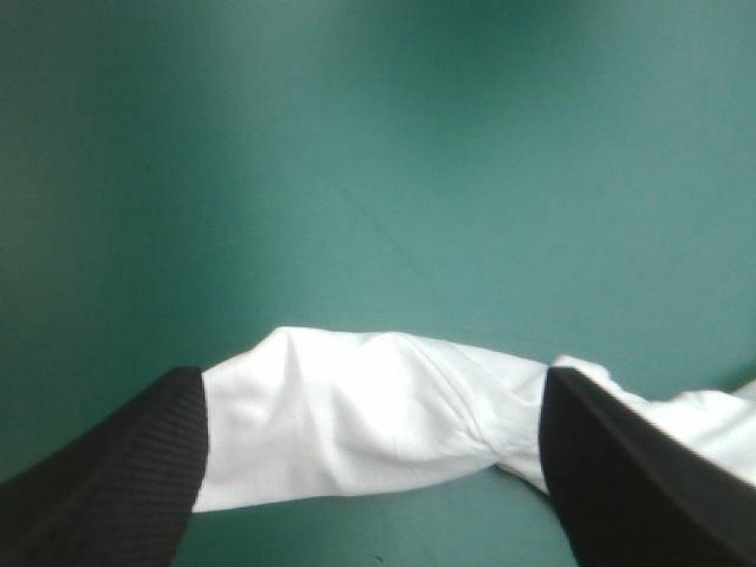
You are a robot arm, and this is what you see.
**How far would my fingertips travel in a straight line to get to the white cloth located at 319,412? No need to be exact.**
21 centimetres

